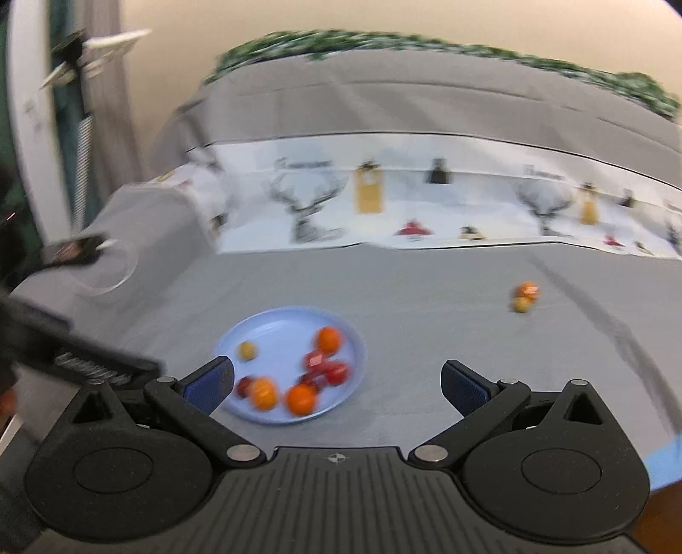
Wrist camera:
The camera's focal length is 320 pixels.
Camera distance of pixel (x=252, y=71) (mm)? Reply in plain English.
Its depth is about 662 mm.
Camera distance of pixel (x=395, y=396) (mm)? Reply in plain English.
Its depth is about 364 mm.
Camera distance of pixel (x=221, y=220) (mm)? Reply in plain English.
Its depth is about 692 mm.
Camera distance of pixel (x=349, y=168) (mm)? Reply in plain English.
Its depth is about 715 mm.
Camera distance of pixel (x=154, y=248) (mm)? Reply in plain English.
Its depth is about 474 mm.
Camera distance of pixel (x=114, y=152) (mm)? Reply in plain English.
Its depth is about 795 mm.
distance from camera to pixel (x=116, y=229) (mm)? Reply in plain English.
Pixel (x=116, y=229) sits about 429 mm away.
